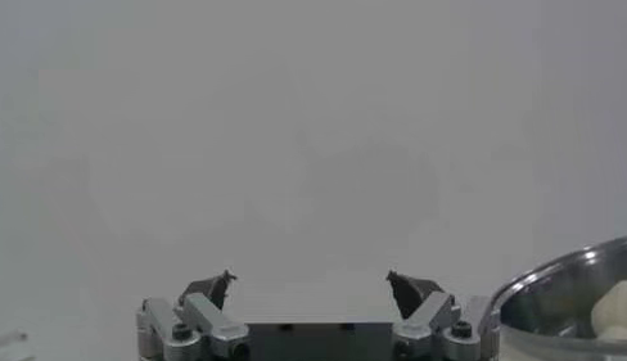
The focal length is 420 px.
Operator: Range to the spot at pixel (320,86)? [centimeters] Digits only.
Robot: 68.5
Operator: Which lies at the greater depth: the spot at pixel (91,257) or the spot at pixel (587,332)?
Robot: spot at pixel (91,257)
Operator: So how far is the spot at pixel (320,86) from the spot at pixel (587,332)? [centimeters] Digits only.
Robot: 47.3
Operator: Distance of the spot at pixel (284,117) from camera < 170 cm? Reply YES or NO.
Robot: YES
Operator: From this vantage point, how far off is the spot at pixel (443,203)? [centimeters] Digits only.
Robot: 71.3
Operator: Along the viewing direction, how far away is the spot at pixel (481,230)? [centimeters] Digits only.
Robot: 71.8
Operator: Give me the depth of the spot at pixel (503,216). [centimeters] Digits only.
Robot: 72.2
